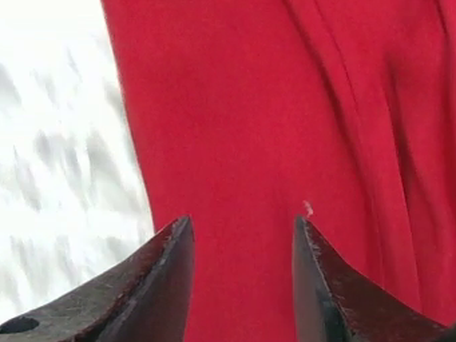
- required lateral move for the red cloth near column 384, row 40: right
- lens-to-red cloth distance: 8.8 inches
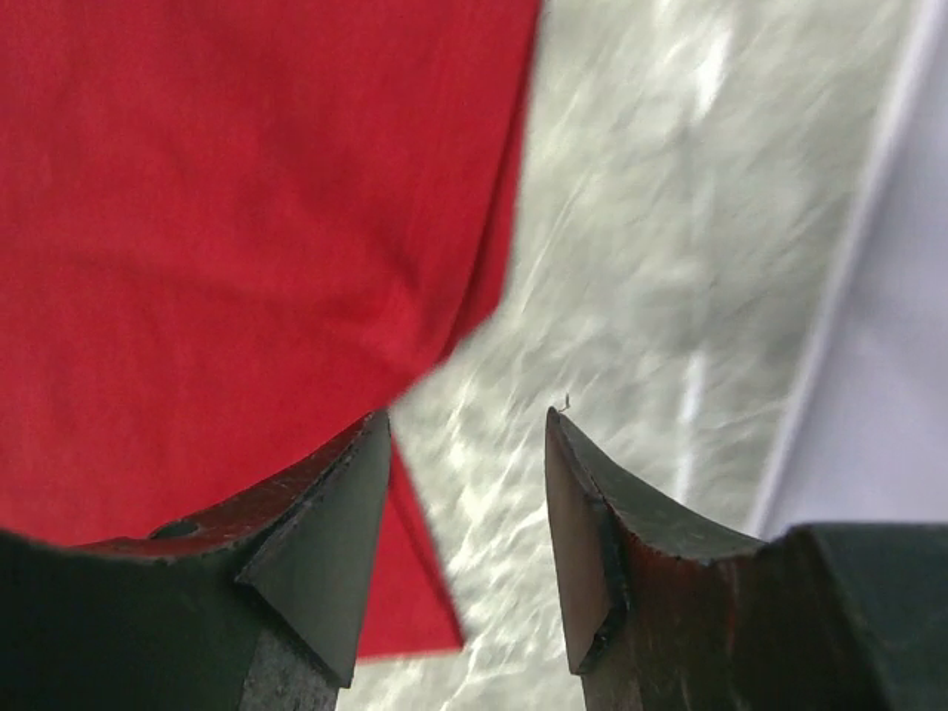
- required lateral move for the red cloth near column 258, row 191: left
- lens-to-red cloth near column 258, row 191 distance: 7.4 inches
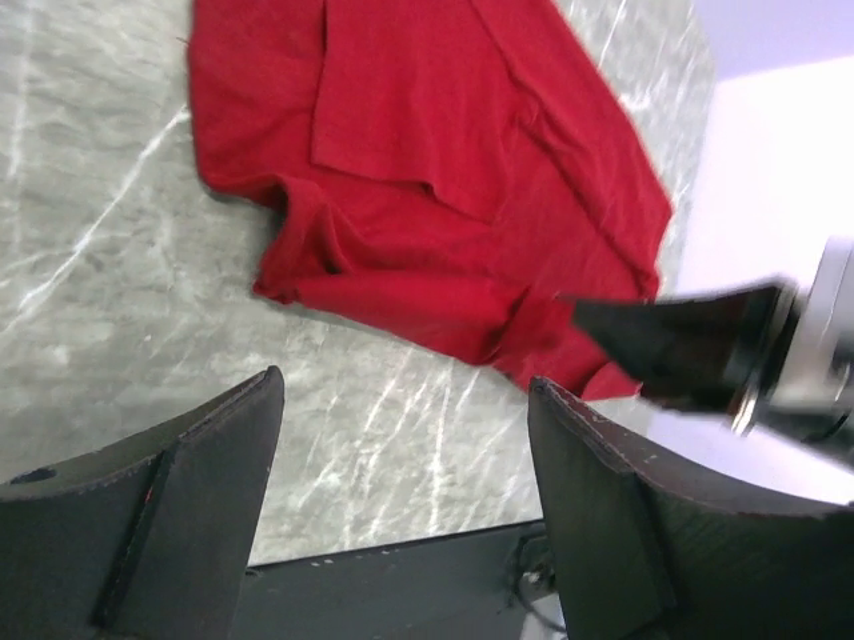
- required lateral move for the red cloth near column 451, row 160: right
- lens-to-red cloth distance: 14.5 inches
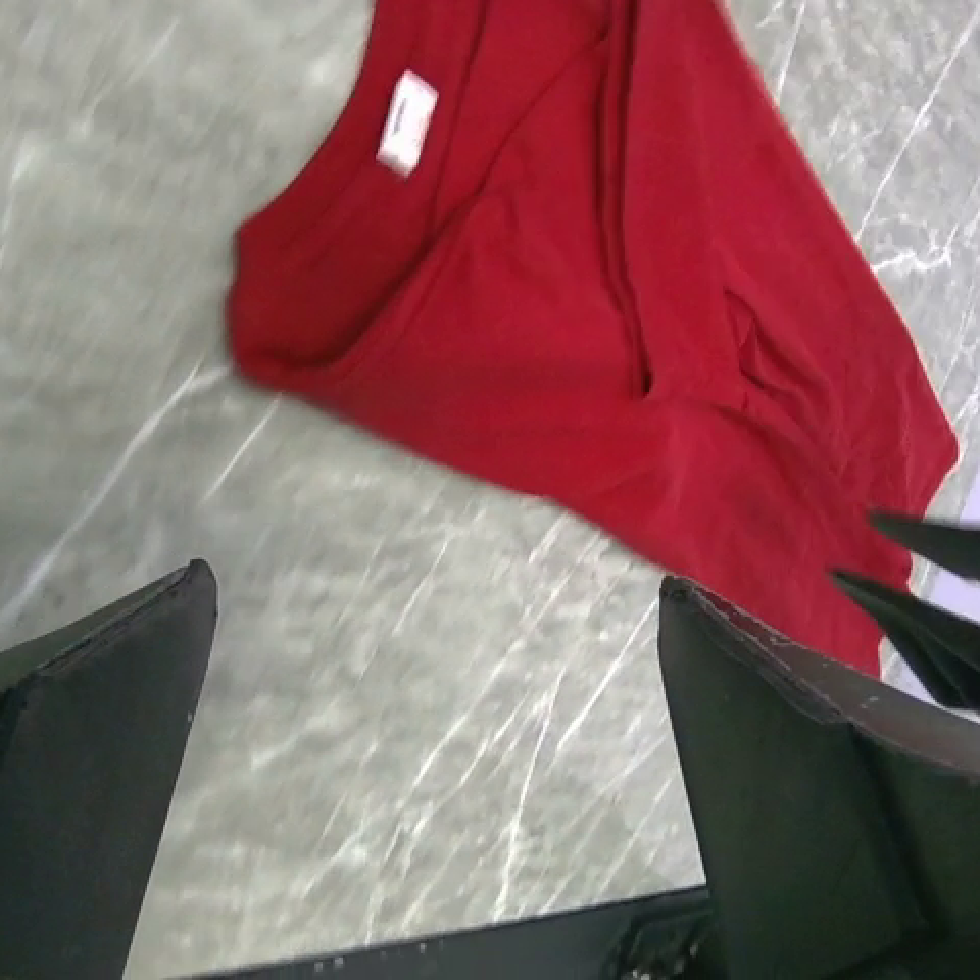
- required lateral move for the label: left
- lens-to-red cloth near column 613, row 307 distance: 13.4 inches
